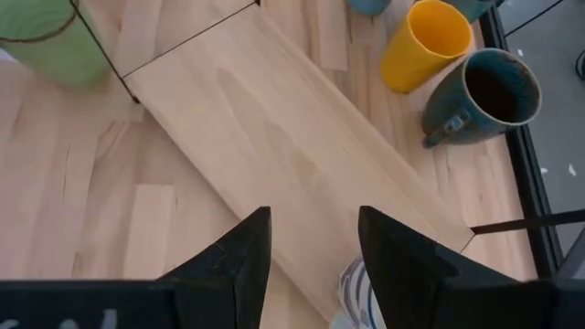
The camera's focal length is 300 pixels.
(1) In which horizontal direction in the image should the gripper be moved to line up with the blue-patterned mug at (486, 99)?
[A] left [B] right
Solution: B
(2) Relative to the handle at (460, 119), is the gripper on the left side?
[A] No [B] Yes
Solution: B
